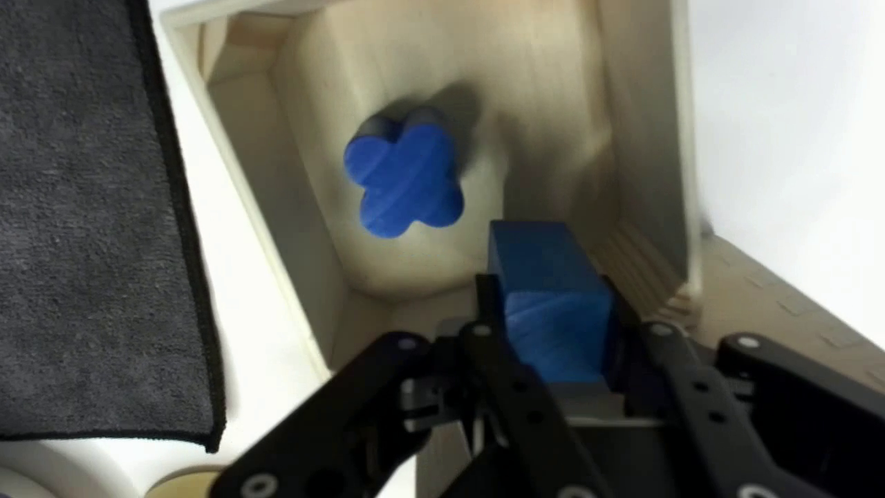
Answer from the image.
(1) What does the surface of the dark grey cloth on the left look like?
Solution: Soft and fuzzy, like a towel
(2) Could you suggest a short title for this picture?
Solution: Gripper at Work Over a Wooden Box
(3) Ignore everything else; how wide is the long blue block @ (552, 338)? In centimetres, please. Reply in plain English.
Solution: To grasp the long blue block @ (552, 338), the gripper must open about 3.1 cm.
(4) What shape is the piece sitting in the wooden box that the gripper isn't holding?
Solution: It has four rounded lobes, like a clover or a simple flower.
